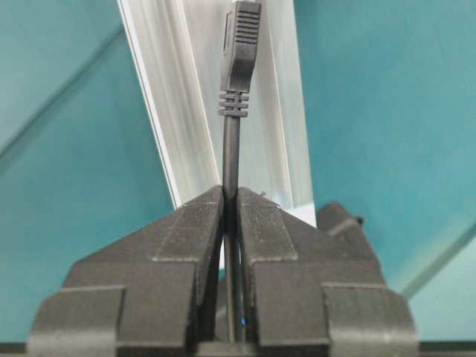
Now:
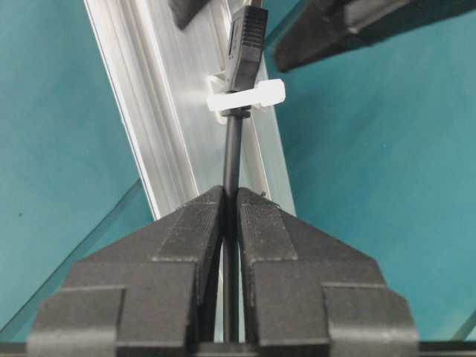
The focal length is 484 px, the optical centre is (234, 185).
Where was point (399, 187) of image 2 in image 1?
[419, 72]
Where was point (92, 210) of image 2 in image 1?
[66, 60]
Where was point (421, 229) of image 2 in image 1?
[436, 123]
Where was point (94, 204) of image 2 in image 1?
[68, 53]
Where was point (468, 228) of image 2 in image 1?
out of view
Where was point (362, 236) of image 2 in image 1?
[371, 124]
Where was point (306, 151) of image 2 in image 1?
[318, 15]
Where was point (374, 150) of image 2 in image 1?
[396, 23]
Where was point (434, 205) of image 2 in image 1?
[454, 97]
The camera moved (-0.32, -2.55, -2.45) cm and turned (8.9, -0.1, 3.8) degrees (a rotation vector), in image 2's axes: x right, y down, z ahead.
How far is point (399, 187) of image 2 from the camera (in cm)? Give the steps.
Match in image 1: (419, 72)
Lens distortion: small
Corrected for the turn = (419, 72) rotated by (-8.9, 0.1, -3.8) degrees = (410, 137)
Disparity in y = 137 − 187 = -50 px
Pixels from centre = 137 − 185 = -48 px
Depth = (focal length × move down − pixels from centre × move ahead) ÷ disparity = (484 × (-2.55) − (-48) × (-2.45)) ÷ (-50) = (-1234.2 − 117.6) ÷ (-50) = -1351.8 ÷ (-50) = 27.0 cm
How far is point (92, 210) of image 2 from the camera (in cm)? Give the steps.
Match in image 1: (66, 60)
Lens distortion: small
Corrected for the turn = (66, 60) rotated by (-8.9, 0.1, -3.8) degrees = (66, 149)
Disparity in y = 149 − 210 = -61 px
Pixels from centre = 149 − 185 = -36 px
Depth = (focal length × move down − pixels from centre × move ahead) ÷ disparity = (484 × (-2.55) − (-36) × (-2.45)) ÷ (-61) = (-1234.2 − 88.2) ÷ (-61) = -1322.4 ÷ (-61) = 21.7 cm
